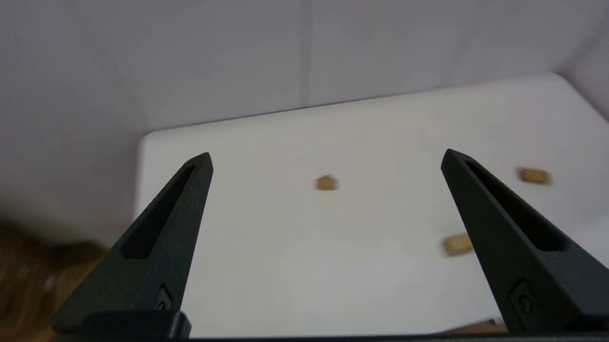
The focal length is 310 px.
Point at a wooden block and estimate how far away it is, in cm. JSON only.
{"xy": [538, 176], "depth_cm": 71.9}
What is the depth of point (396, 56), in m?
0.726
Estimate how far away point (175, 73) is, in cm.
62.4
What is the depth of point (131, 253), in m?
0.078
